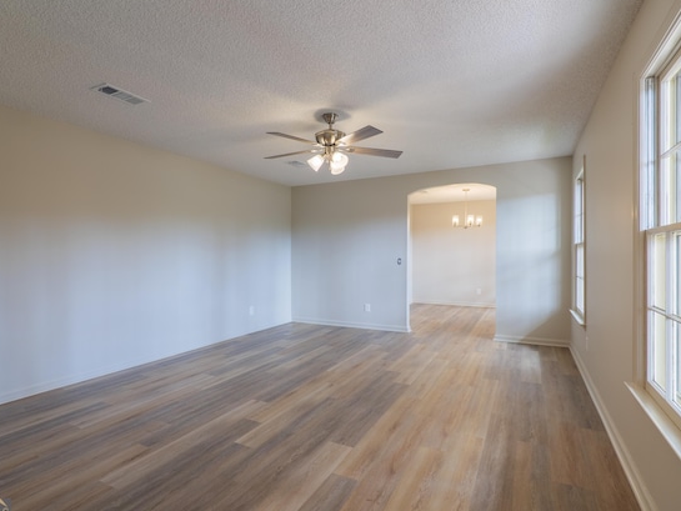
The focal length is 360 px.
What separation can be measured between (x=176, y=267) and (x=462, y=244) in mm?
6779

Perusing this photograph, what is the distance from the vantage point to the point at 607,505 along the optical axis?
1832mm

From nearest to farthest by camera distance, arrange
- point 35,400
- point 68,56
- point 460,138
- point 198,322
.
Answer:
point 68,56, point 35,400, point 460,138, point 198,322

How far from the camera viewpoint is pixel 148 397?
314 centimetres

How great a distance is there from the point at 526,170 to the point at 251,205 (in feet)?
13.4

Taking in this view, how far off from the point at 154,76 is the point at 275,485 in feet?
9.19

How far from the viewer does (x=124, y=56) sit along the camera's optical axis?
2.31m

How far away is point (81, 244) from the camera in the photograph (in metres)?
3.53

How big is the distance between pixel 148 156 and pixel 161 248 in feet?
3.54

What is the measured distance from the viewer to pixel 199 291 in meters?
4.84

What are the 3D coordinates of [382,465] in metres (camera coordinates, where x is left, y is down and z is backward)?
(-0.25, 1.27, -2.17)

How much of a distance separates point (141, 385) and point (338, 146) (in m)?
2.95

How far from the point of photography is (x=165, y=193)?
437 centimetres

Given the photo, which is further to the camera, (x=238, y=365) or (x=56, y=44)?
(x=238, y=365)

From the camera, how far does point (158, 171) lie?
4289mm

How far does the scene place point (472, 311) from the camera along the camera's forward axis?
7971mm

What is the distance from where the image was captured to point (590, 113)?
3292 mm

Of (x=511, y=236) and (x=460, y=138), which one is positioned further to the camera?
(x=511, y=236)

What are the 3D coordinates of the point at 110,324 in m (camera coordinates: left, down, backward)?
(2.46, 0.74, -3.77)

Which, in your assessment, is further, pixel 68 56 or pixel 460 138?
pixel 460 138

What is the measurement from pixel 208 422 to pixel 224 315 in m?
2.67

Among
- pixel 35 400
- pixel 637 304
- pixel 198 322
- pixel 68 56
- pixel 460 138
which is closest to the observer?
pixel 637 304

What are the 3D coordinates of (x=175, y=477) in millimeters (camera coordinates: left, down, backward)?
(945, 1273, -2025)
